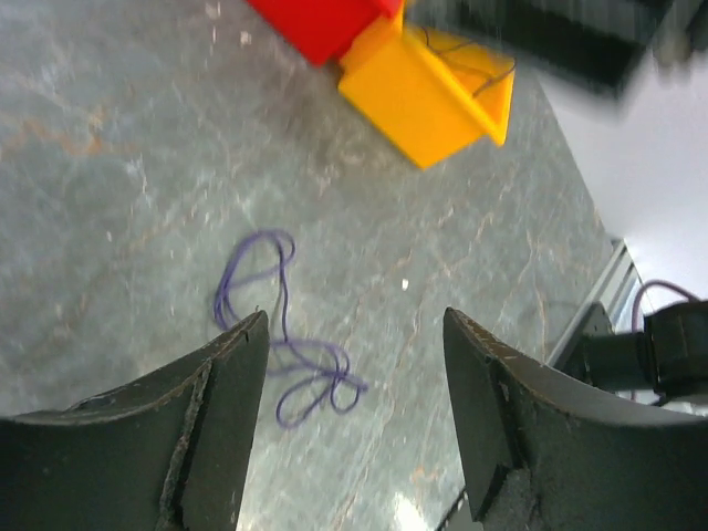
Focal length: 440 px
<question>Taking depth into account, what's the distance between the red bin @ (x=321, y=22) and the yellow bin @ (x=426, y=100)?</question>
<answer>They're about 9.0 cm apart.</answer>
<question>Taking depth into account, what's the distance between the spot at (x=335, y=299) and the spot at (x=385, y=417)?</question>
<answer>They're about 8.4 cm apart.</answer>
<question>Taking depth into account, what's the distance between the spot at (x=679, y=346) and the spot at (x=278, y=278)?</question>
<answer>They're about 36.5 cm apart.</answer>
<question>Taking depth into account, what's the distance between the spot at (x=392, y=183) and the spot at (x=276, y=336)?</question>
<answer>They're about 16.5 cm apart.</answer>
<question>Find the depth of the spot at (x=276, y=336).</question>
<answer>About 24.7 cm.</answer>
